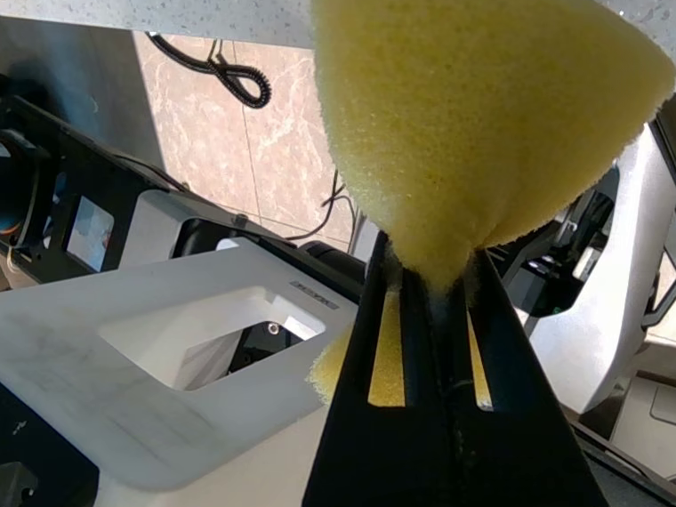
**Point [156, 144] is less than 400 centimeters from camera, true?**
Yes

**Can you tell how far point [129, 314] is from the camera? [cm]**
30.1 centimeters

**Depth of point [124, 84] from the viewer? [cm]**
182.8 centimeters

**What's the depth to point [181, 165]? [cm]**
184.0 centimeters

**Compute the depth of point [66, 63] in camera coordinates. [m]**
1.966 meters

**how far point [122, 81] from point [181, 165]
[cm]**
31.7 centimeters

